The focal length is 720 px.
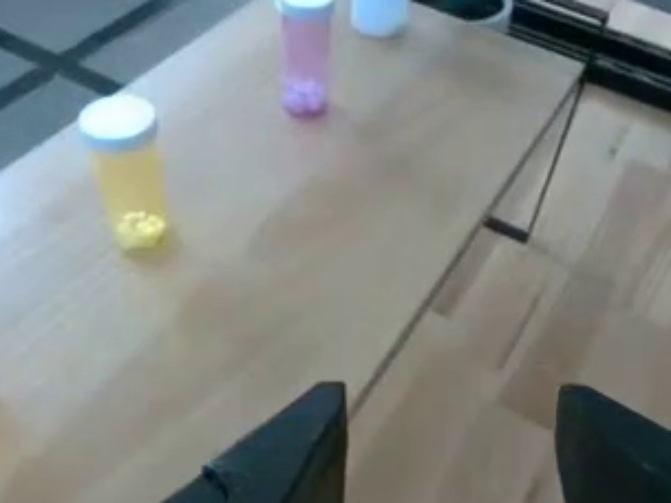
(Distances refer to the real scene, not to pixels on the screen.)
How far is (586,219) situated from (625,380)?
14.9cm

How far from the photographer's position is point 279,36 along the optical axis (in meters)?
0.421

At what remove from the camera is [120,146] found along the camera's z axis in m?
0.262

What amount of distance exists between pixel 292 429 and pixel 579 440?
0.126ft

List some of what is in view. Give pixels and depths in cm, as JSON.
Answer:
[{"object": "pink bottle", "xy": [303, 47], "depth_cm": 34.8}, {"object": "yellow bottle", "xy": [124, 166], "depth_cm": 27.1}]

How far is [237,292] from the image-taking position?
0.289 metres

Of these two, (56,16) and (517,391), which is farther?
(56,16)

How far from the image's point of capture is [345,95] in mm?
377

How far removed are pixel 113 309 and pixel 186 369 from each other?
41mm

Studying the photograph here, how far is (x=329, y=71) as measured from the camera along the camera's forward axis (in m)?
0.392

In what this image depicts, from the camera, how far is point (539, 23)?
69.8cm

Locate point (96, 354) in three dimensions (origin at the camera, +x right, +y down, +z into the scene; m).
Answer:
(-0.087, 0.038, 0.269)

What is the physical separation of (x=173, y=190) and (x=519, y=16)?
49.4 cm

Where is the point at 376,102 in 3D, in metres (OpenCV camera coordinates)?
(0.022, -0.077, 0.375)

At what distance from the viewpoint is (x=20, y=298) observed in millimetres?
285

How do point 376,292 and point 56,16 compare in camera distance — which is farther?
point 56,16

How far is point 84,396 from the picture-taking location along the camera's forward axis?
256mm

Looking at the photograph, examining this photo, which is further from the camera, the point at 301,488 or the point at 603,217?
the point at 603,217
